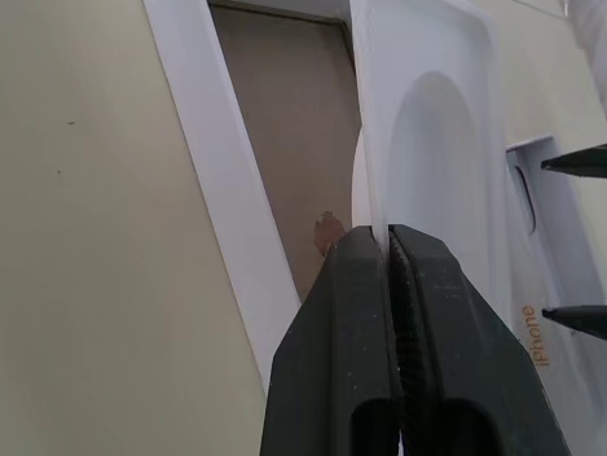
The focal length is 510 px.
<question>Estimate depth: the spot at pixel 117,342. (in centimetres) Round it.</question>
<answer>11 centimetres</answer>
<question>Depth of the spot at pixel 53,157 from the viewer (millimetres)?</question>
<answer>114 millimetres</answer>
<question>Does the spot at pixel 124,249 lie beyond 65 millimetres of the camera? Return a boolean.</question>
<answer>true</answer>
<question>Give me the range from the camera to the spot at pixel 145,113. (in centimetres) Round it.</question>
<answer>13 centimetres</answer>
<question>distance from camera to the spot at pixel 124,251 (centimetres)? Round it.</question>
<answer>12 centimetres</answer>
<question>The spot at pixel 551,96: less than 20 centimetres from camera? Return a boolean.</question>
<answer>false</answer>
